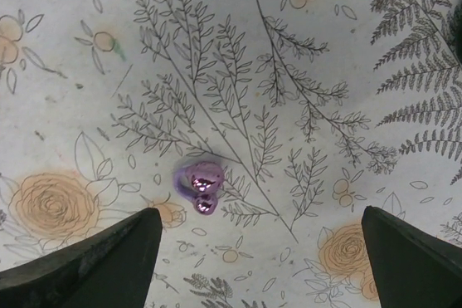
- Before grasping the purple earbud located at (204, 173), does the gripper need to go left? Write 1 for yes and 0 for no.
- 1
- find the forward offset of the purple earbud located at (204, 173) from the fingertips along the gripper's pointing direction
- 1.2 inches.
